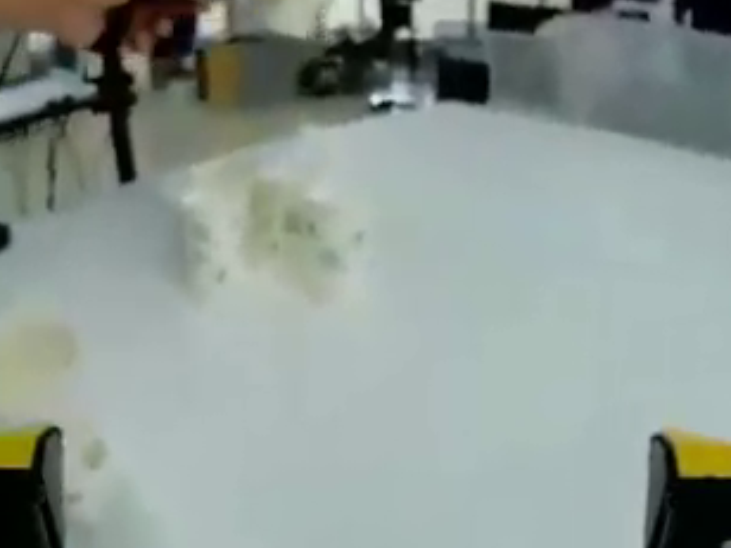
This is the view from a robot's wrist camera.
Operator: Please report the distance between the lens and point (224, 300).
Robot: Around 15.9 inches.
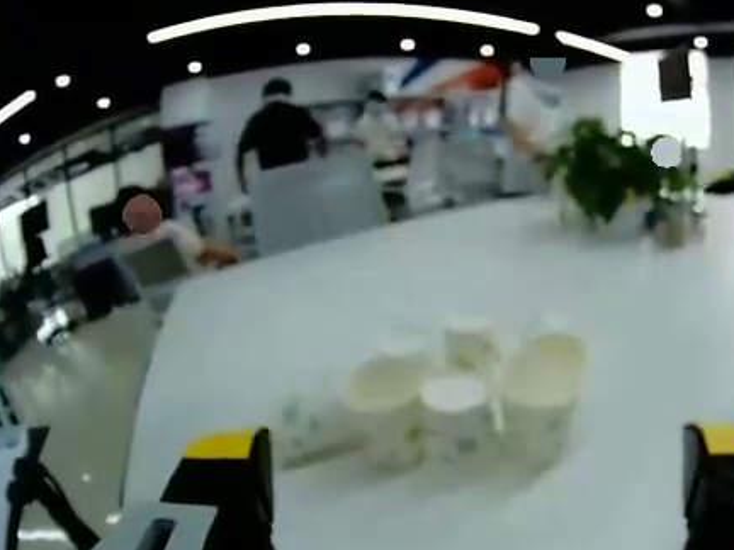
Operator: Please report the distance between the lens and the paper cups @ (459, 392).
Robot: Around 10.2 inches.
